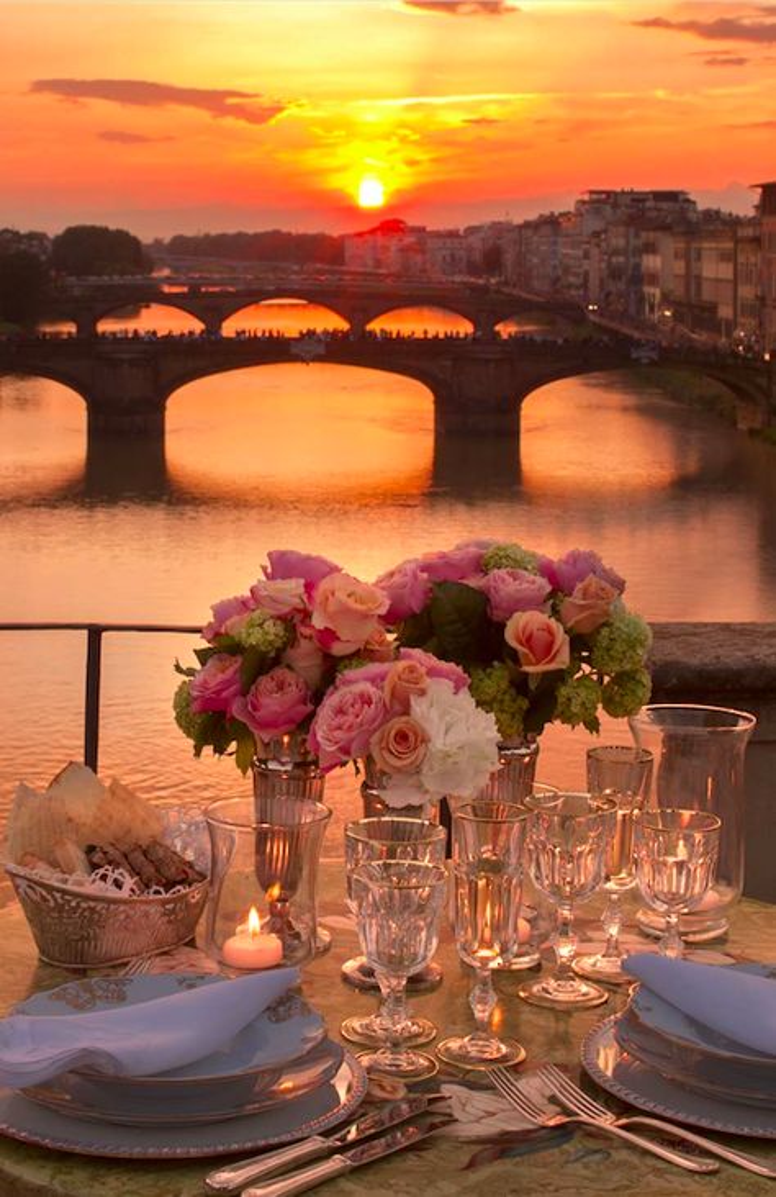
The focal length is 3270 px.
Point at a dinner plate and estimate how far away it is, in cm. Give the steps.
Location: (187, 1102)
Endpoints: (30, 1099), (334, 1073)
Size in the image = √((334 - 30)² + (1099 - 1073)²) = 305 px
Actual size ≈ 22.6 cm
Depth = focal length × actual size / size in the image = 3270 × 22.6 / 305 = 242.3 cm
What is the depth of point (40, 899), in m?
2.733
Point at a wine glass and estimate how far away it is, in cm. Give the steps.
Location: (487, 919)
Endpoints: (480, 1066), (493, 801)
Size in the image = √((493 - 480)² + (1066 - 801)²) = 265 px
Actual size ≈ 20.4 cm
Depth = focal length × actual size / size in the image = 3270 × 20.4 / 265 = 251.7 cm
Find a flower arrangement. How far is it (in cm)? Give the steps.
Location: (526, 632)
Endpoints: (382, 577), (647, 682)
Size in the image = √((647 - 382)² + (682 - 577)²) = 285 px
Actual size ≈ 25.3 cm
Depth = focal length × actual size / size in the image = 3270 × 25.3 / 285 = 290.3 cm
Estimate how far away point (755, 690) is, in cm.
378.9
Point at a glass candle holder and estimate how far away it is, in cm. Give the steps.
Location: (264, 880)
Endpoints: (254, 968), (272, 798)
Size in the image = √((272 - 254)² + (968 - 798)²) = 171 px
Actual size ≈ 14.1 cm
Depth = focal length × actual size / size in the image = 3270 × 14.1 / 171 = 269.6 cm
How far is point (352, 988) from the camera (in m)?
2.724
